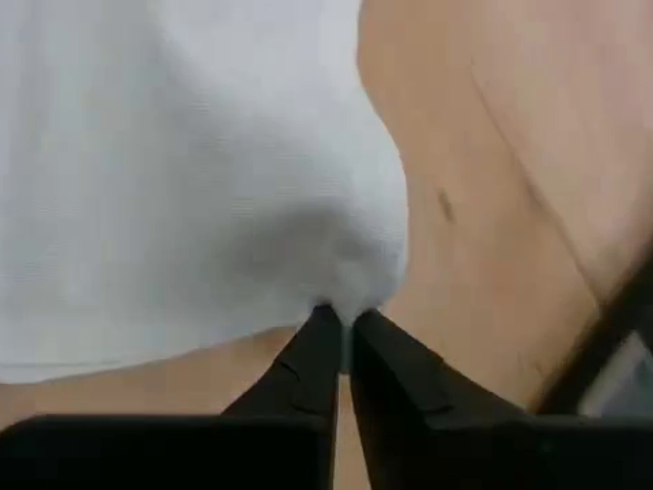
Q1. In this picture, how far from the camera is the point at x=391, y=430 (cm)?
A1. 7.1

Q2. Need the closer of the point at x=460, y=70 and the point at x=339, y=134 to the camera.
A2. point at x=339, y=134

Q3. I want to know how far the point at x=143, y=142 is from the point at x=44, y=361. Use cm.
A3. 6.4

Q4. Next, the distance between the point at x=204, y=66 and the point at x=308, y=296. Use cm.
A4. 7.2

Q5. Is the point at x=308, y=296 less than 10cm from the camera? Write 1 for yes and 0 for no.
A5. 0

Q6. Is the point at x=143, y=142 out past 30cm from the camera? Write 1 for yes and 0 for no.
A6. 0

